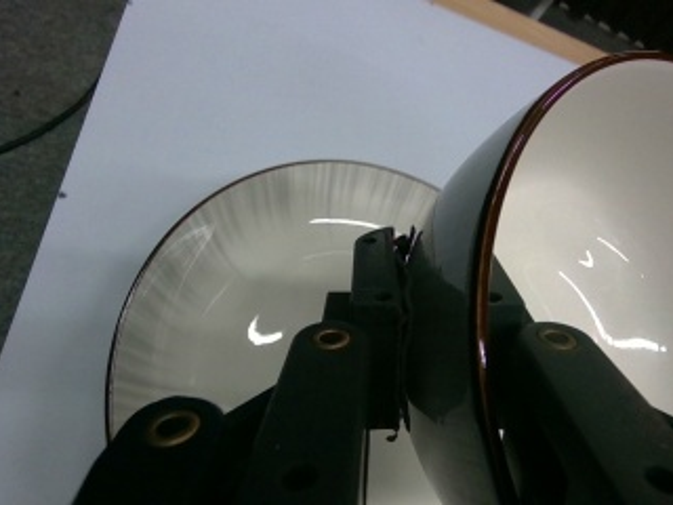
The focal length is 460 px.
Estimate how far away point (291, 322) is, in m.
0.179
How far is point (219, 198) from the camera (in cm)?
16.2
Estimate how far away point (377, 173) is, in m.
0.203
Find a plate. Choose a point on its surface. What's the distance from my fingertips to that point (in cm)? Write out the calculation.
Where the fingertips would meet: at (413, 283), depth ≈ 11.4 cm
Plate: at (247, 276), depth ≈ 17.5 cm
Ahead = object depth - fingertip depth = 17.5 - 11.4 = 6.1 cm
Right of the fingertips ≈ -5.9 cm
Down from the fingertips ≈ 0.2 cm
Total distance = sqrt(ahead^2 + right^2 + down^2) = sqrt(6.1^2 + (-5.9)^2 + 0.2^2) = 8.5 cm
